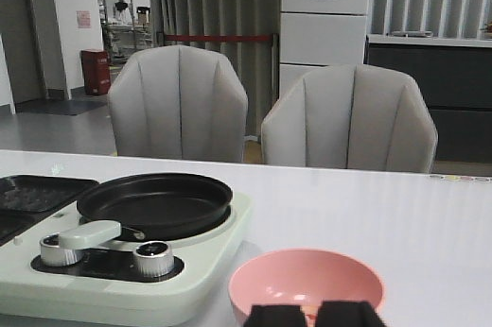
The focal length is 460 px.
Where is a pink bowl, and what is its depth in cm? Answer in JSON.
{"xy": [304, 278], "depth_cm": 44.0}
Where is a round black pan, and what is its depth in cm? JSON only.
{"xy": [168, 207], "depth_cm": 54.8}
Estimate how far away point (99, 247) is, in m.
0.431
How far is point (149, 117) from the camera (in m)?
1.728
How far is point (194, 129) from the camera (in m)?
1.779
